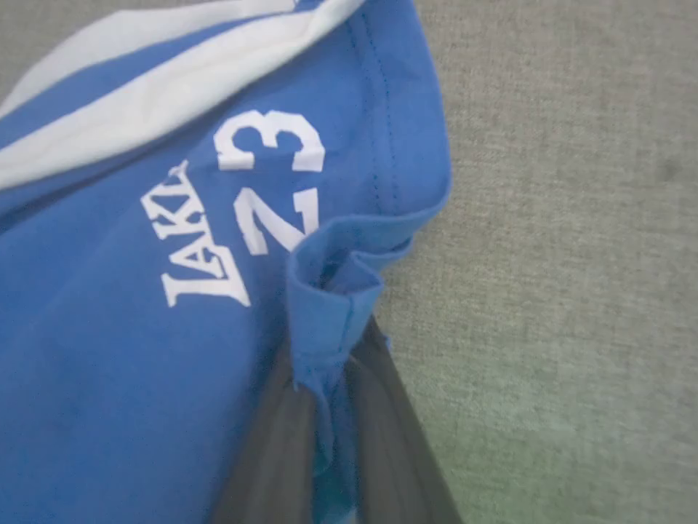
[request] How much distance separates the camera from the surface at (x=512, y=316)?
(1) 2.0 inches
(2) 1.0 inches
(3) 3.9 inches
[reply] 3
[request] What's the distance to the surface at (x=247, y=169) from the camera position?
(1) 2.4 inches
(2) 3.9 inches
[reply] 2
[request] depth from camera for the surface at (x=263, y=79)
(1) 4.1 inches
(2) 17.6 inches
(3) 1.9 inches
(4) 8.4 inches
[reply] 1
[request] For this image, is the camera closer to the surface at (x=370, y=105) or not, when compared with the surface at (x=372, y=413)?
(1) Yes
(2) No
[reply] 2
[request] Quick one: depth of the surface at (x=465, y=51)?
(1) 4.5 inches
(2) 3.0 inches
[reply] 1
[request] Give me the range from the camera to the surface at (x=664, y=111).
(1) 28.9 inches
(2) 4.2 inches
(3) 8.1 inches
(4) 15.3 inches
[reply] 2
